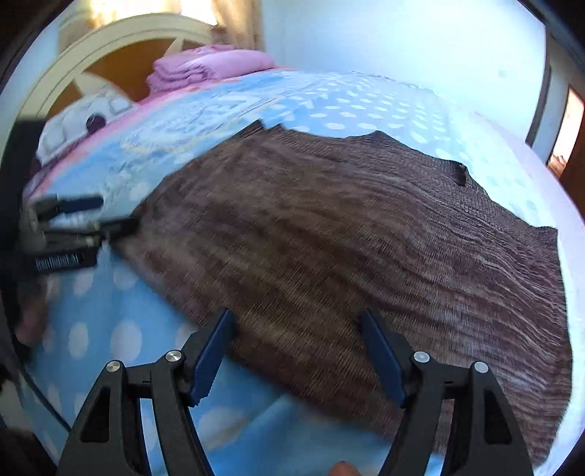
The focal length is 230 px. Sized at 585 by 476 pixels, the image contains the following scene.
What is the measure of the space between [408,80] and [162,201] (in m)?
2.147

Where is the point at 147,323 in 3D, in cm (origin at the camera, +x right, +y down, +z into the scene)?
(-9.4, 4.6, 11.5)

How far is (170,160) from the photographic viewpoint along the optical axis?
24.1cm

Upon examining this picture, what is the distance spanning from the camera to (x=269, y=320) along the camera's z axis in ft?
0.374

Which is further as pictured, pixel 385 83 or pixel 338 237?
pixel 385 83

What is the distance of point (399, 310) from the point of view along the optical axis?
0.373ft

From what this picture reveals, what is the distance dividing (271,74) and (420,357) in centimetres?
93.6

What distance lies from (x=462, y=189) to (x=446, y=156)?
0.096 metres

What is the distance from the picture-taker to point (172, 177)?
208 mm

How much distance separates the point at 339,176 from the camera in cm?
19.7

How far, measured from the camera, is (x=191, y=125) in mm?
325

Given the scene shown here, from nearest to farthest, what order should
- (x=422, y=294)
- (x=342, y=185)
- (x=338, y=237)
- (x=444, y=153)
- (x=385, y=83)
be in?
(x=422, y=294) < (x=338, y=237) < (x=342, y=185) < (x=444, y=153) < (x=385, y=83)

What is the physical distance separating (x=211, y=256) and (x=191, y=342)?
78 millimetres

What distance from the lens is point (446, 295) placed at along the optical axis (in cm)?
11.7

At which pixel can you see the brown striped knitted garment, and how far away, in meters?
[366, 234], 0.142 meters

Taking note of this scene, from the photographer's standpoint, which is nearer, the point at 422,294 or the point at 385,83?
the point at 422,294

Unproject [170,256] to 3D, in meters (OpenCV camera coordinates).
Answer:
(-0.091, 0.003, 0.147)

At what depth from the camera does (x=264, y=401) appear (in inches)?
3.58
